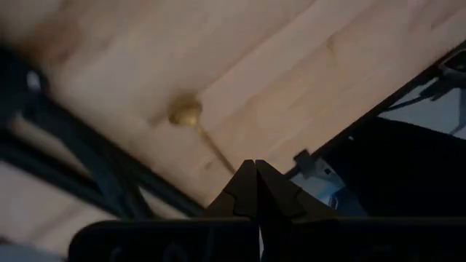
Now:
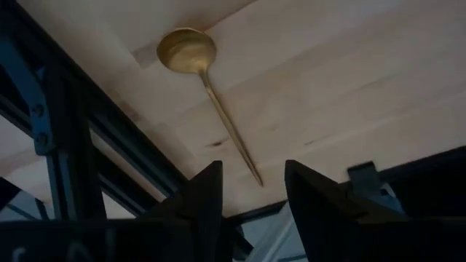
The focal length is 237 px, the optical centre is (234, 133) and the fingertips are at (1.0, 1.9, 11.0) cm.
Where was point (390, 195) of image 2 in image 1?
[331, 172]
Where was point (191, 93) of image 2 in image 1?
[188, 137]
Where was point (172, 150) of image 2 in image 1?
[176, 178]
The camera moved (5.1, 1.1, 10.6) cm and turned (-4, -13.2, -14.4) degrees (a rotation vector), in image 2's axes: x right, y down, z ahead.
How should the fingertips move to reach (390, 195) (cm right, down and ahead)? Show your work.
Same point in image 1: (331, 172)
Lens distortion: small, but the parallax is too slight for a reliable depth
Depth ≈ 26.3 cm
Right of the camera ≈ 17.6 cm
Down from the camera ≈ 7.0 cm
From the fingertips = (right, down, depth) - fingertips = (17.6, 7.0, 26.3) - (1.0, 1.9, 11.0) = (16.6, 5.1, 15.3) cm
If I closed now, would that point be between the fingertips? no
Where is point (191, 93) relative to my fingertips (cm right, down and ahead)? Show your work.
Same point in image 1: (188, 137)
Lens distortion: small
Without the rotation = (188, 137) rotated by (4, 13.2, 14.4) degrees = (245, 116)
Parallax in x = 245 - 191 = 54 px
Pixels from centre = 245 - 234 = 11 px
Depth = (focal length × move right - pixels from centre × move ahead) / parallax = (237 × 5.1 - 11 × 10.6) / 54 = (1208.7 - 116.6) / 54 = 1092.1 / 54 = 20.2 cm
Right of the camera = (x - centre x) × depth / focal length = (191 - 234) × 20.2 / 237 = -3.7 cm
Down from the camera = (y - centre y) × depth / focal length = (93 - 133) × 20.2 / 237 = -3.4 cm
From the fingertips = (right, down, depth) - fingertips = (-3.7, -3.4, 20.2) - (1.0, 1.9, 11.0) = (-4.7, -5.3, 9.2) cm
If I closed now, would that point be between the fingertips? no
